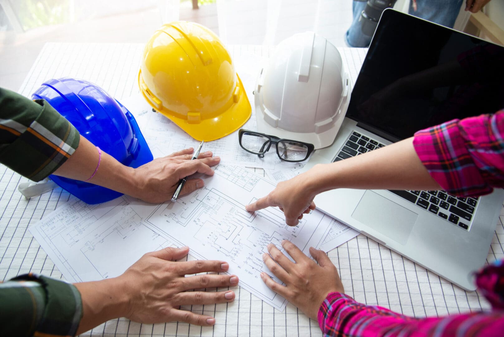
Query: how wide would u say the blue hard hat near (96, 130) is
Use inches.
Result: around 9 in
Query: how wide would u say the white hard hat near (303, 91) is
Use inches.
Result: around 8 in
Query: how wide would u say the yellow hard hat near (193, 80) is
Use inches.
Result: around 10 in
